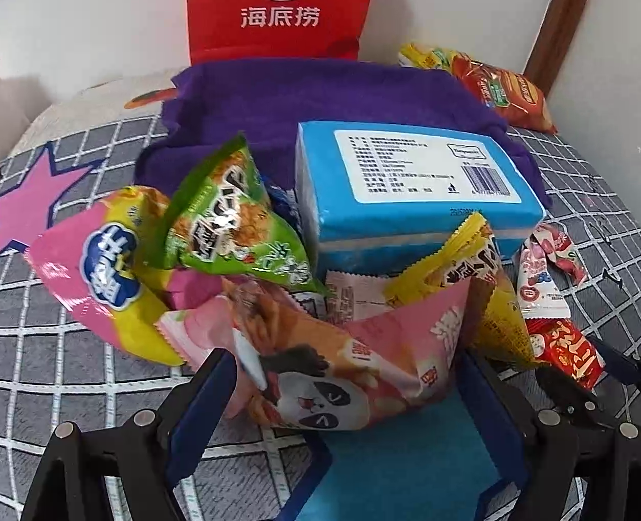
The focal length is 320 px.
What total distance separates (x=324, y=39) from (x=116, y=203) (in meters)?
0.342

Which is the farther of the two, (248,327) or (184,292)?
(184,292)

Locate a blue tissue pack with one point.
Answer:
[419, 189]

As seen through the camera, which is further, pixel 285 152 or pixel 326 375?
pixel 285 152

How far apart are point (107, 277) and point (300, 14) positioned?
361mm

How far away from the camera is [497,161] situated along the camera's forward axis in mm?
191

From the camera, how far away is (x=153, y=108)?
0.303m

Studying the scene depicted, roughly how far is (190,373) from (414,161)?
171 millimetres

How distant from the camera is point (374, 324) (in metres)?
0.098

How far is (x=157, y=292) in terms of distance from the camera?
0.136m

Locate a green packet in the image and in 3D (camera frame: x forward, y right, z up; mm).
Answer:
(229, 220), at (126, -37, 17)

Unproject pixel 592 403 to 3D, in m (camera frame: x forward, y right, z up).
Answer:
(0.108, 0.144, -0.077)

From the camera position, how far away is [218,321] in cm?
12.8

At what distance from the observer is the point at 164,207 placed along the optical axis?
14.6 cm

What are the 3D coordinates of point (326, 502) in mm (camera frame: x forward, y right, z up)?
(109, 0, -106)

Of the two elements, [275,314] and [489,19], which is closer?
[275,314]

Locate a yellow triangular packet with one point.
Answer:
(475, 281)

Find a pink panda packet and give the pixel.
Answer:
(352,368)

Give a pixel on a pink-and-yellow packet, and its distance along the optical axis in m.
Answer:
(102, 281), 0.116 m

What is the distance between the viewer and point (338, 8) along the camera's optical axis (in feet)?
0.974

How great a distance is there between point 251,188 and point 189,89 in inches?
8.29

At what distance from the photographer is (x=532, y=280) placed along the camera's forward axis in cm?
17.6
